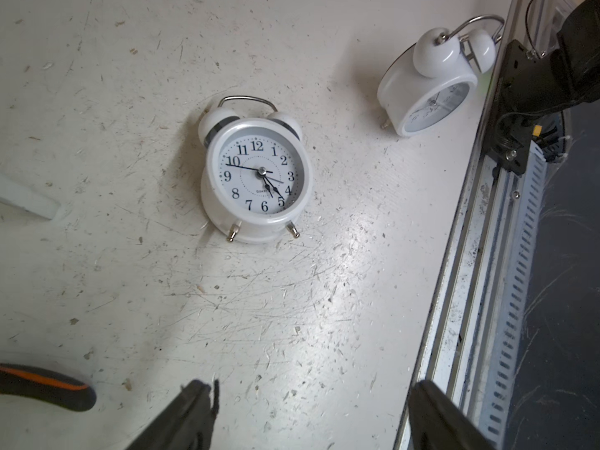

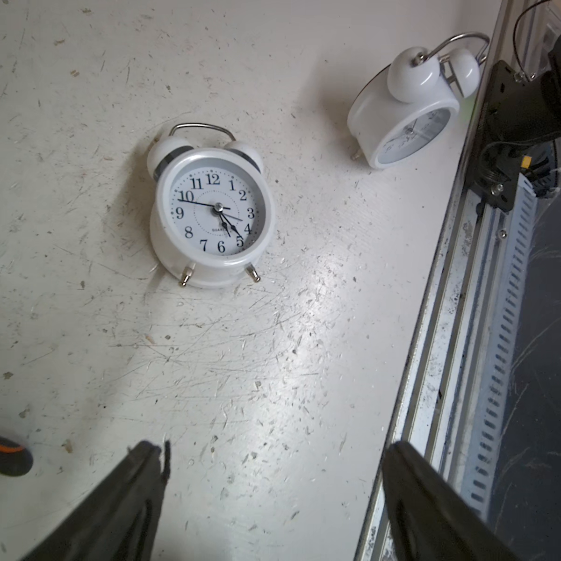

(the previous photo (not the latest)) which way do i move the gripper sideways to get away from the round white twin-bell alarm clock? left
